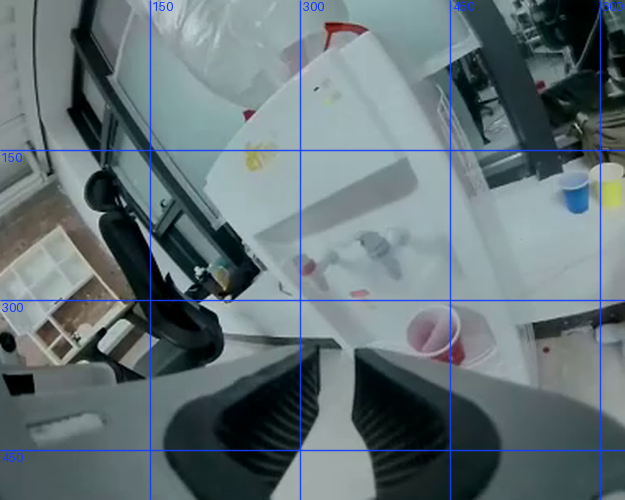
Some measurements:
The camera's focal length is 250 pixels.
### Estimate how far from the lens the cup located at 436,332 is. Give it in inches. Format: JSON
{"estimate_in": 12.0}

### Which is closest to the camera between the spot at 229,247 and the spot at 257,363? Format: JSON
{"estimate": "spot at 257,363"}

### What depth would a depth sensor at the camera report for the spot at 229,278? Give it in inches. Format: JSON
{"estimate_in": 62.8}

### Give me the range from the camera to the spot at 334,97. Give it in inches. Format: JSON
{"estimate_in": 6.9}

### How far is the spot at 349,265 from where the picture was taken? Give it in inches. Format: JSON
{"estimate_in": 13.6}

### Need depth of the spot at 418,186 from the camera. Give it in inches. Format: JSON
{"estimate_in": 8.7}

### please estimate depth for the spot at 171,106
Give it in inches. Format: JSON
{"estimate_in": 44.6}

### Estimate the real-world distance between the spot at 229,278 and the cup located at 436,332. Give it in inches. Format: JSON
{"estimate_in": 58.0}

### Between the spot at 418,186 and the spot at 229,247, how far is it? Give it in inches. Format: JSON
{"estimate_in": 61.0}

